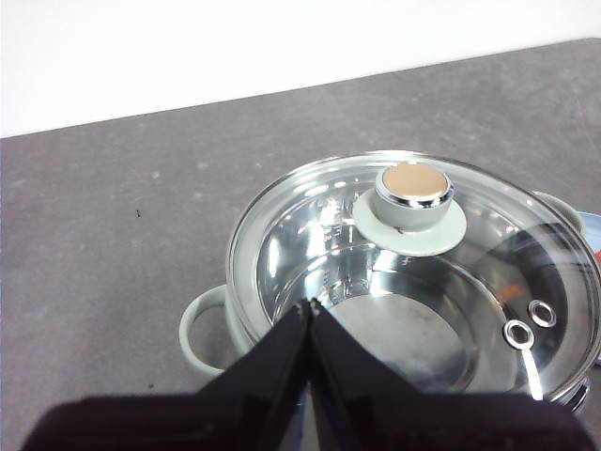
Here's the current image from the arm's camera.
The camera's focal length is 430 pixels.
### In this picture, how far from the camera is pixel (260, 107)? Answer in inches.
Approx. 29.1 in.

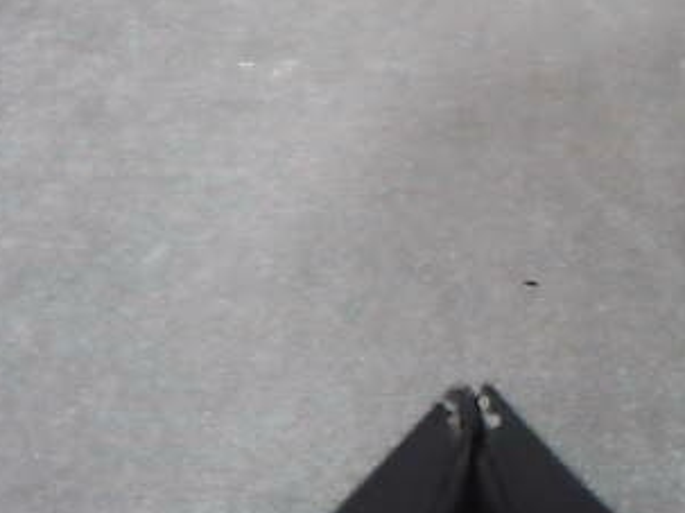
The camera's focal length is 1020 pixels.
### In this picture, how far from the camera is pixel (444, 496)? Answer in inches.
Approx. 4.0 in.

